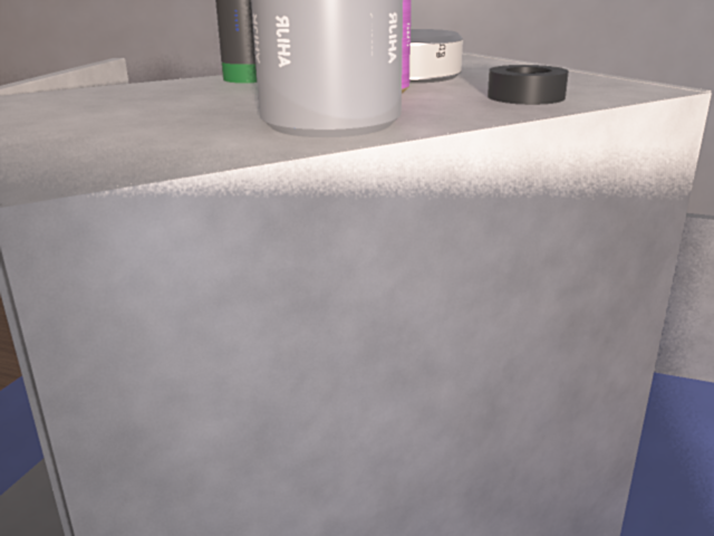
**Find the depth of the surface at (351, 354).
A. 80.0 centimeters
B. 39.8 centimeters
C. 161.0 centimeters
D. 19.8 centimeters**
B

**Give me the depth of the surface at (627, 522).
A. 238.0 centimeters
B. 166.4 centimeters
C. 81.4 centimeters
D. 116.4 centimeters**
C

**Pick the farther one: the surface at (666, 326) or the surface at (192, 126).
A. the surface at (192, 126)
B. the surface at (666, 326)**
B

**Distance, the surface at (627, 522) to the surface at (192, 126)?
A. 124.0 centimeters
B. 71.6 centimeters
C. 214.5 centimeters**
B

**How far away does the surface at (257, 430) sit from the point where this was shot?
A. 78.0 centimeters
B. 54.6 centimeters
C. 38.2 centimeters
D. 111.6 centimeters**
C

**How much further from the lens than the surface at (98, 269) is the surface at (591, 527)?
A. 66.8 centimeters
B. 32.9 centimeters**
B

